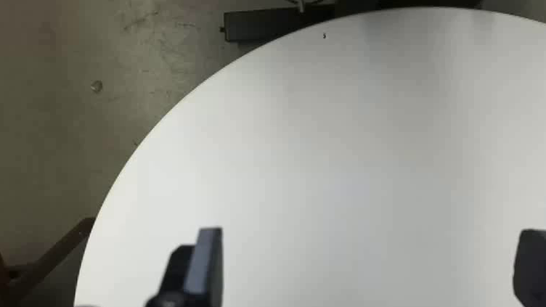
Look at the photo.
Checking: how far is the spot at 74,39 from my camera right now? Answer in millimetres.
1362 mm

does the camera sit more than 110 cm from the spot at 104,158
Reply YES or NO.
YES

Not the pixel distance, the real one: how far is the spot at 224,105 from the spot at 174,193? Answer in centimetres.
13.1 cm

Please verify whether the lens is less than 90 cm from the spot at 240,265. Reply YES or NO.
YES

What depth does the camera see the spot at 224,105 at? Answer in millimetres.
667 mm

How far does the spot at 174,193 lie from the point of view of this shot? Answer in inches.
26.9 in

